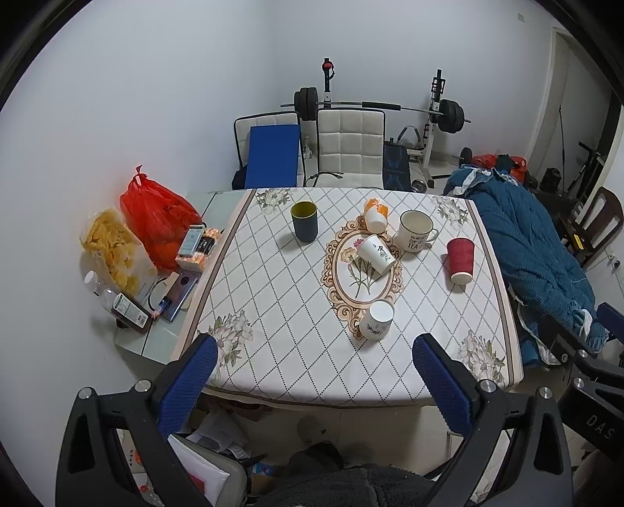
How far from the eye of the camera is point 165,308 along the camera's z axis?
1.904ft

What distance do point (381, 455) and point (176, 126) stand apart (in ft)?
5.605

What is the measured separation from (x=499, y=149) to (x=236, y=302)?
3.103 metres

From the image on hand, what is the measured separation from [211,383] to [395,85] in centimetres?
251.2

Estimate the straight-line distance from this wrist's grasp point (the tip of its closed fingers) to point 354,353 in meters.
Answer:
0.407

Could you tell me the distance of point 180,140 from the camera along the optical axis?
79.4 centimetres

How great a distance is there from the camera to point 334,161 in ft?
4.507

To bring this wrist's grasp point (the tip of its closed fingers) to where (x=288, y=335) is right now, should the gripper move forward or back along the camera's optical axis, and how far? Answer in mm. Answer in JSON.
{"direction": "forward", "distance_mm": 399}

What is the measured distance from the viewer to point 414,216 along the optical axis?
0.611 metres

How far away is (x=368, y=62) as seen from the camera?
5.050 ft

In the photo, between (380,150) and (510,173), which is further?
(510,173)

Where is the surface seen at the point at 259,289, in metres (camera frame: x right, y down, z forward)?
(-0.140, 0.066, 0.609)

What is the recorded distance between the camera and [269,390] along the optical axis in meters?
0.456

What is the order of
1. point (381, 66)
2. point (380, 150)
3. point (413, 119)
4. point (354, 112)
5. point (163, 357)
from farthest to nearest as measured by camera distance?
point (413, 119), point (381, 66), point (380, 150), point (354, 112), point (163, 357)

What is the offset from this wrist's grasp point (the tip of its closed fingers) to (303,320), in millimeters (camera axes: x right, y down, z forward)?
(-24, 97, 419)

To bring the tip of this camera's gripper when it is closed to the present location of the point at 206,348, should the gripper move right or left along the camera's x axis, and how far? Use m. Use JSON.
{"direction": "left", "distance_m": 0.049}

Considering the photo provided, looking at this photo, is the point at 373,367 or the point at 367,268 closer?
the point at 373,367

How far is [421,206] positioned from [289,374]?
67.4cm

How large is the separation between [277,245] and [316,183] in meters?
0.807

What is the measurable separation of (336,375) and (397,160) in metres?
1.998

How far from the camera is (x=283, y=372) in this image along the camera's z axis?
1.568ft

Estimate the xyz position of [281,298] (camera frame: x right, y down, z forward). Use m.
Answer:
(-0.080, 0.085, 0.588)

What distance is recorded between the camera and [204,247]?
649 mm

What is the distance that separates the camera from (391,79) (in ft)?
5.390

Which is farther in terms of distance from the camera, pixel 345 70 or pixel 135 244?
pixel 345 70

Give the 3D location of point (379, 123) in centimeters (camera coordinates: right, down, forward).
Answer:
(37.7, -80.3, 115.9)

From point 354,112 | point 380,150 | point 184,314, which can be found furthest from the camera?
point 380,150
